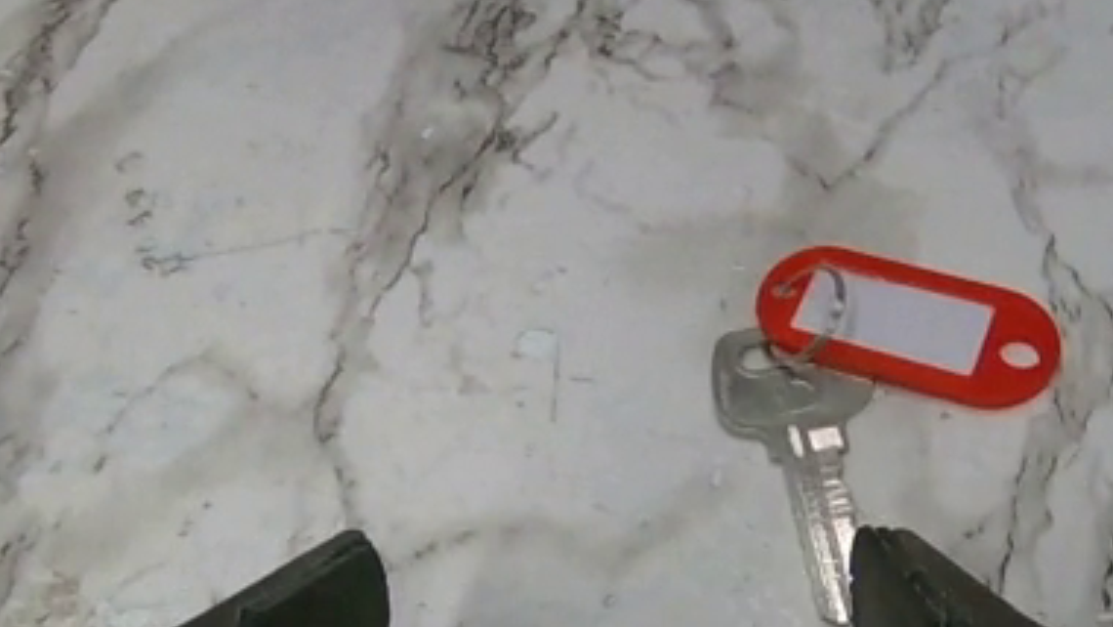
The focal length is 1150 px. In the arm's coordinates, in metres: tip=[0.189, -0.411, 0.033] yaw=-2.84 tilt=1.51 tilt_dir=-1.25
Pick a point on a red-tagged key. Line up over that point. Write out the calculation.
Red-tagged key: at (874, 317)
Going straight down, the gripper lands at: (649, 624)
Gap right in the image ≈ 0.037 m
Gap up in the image ≈ 0.048 m
Image right, in the arm's axes = (cos(yaw), sin(yaw)) = (cos(-2.84), sin(-2.84)) = (-0.955, -0.297)
Image up, in the arm's axes = (-sin(yaw), cos(yaw)) = (0.297, -0.955)
Move = gap right × image right + gap up × image up = 0.037 × (-0.955, -0.297) + 0.048 × (0.297, -0.955) = (-0.021, -0.057) m
Goal = tip + move = (0.189, -0.411) + (-0.021, -0.057) = (0.168, -0.468) m
Length of the move = √((-0.021)² + (-0.057)²) = 0.061 m
Lined up to begin with (within 0.02 m)? 0.061 ≥ 0.02, so no
